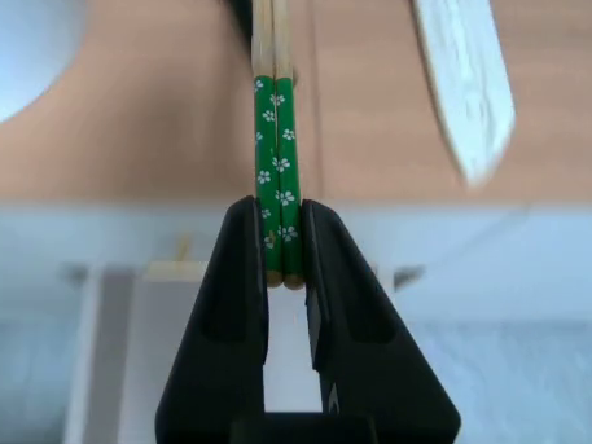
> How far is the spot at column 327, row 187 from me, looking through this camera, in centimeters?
Approximately 24.2 centimeters
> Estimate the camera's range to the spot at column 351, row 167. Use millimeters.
Approximately 247 millimeters
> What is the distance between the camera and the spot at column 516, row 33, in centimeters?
Approximately 29.9 centimeters
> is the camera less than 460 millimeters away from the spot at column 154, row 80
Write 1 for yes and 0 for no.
1
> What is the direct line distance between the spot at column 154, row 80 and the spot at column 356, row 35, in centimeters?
Approximately 13.5 centimeters
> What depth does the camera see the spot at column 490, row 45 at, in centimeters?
Approximately 28.2 centimeters
